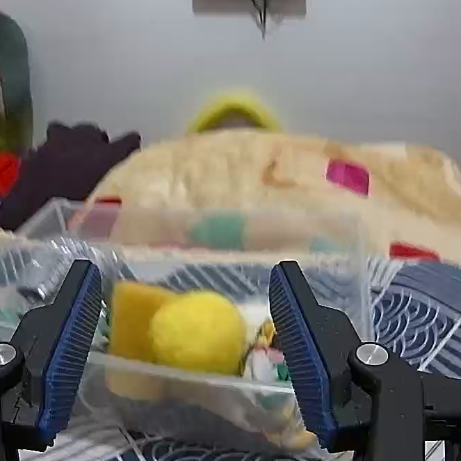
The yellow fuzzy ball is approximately 47 millimetres in width.
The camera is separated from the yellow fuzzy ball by 196 millimetres.
